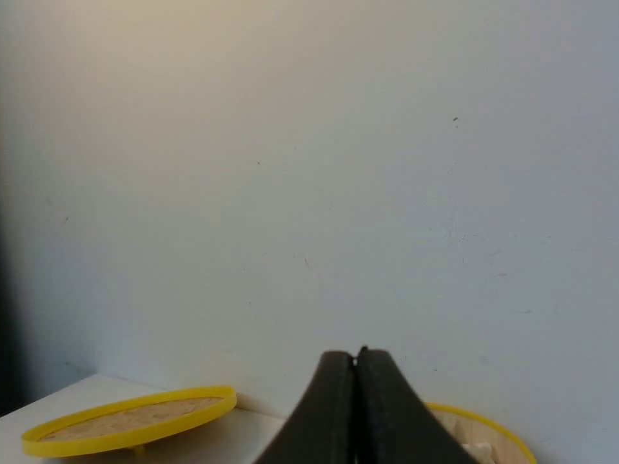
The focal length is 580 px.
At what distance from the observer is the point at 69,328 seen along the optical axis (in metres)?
1.076

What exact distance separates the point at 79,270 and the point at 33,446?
37.9 cm

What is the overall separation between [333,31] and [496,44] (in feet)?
0.608

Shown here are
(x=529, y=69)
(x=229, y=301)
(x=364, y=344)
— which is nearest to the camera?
(x=529, y=69)

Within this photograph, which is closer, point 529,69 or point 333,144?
point 529,69

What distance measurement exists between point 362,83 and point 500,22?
0.523 ft

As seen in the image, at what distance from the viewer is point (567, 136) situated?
0.551 m

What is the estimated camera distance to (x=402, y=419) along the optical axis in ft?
0.281

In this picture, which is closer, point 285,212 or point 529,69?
point 529,69

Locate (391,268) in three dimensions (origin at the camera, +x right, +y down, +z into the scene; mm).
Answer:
(97, 43, 688)

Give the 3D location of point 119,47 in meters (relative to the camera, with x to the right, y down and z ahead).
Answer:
(-0.267, -0.261, 0.847)

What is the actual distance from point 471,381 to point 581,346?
132 millimetres

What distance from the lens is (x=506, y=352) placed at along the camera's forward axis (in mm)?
633

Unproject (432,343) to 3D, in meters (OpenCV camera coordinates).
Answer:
(0.145, 0.132, 0.681)

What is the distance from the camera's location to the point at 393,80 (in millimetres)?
634

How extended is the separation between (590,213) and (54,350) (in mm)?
965

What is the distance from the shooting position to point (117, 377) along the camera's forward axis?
40.58 inches

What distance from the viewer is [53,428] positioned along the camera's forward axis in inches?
31.35

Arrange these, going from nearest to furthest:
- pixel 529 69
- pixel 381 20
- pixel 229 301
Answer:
pixel 529 69
pixel 381 20
pixel 229 301

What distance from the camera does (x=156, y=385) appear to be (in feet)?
3.212

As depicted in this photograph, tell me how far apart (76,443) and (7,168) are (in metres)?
0.590

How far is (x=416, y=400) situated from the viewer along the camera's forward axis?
90 mm

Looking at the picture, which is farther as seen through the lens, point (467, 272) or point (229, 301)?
point (229, 301)
